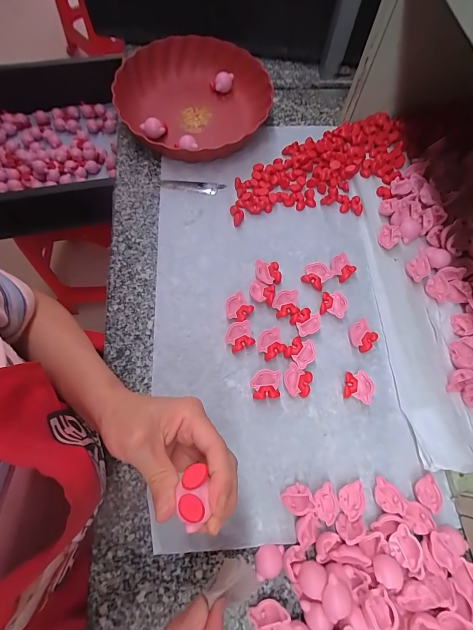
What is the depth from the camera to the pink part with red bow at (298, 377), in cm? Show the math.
Edges: (294, 362), (294, 397)
Actual span across the view ≈ 4.2 cm
Apparent span = 397 - 362 = 35 px
Focal length ≈ 320 px
Distance = focal length · actual span / apparent span = 320 · 4.2 / 35 = 38.4 cm
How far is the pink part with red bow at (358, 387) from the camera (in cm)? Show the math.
Edges: (362, 371), (362, 402)
Actual span across the view ≈ 3.8 cm
Apparent span = 402 - 371 = 31 px
Distance = focal length · actual span / apparent span = 320 · 3.8 / 31 = 39.2 cm
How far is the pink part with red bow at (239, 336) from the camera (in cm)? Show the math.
Edges: (233, 322), (242, 349)
Actual span across the view ≈ 3.6 cm
Apparent span = √((242 - 233)² + (349 - 322)²) = 28 px
Distance = focal length · actual span / apparent span = 320 · 3.6 / 28 = 41.1 cm
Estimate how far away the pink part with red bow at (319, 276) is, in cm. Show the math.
Edges: (305, 266), (329, 279)
Actual span across the view ≈ 3.7 cm
Apparent span = √((329 - 305)² + (279 - 266)²) = 27 px
Distance = focal length · actual span / apparent span = 320 · 3.7 / 27 = 43.9 cm
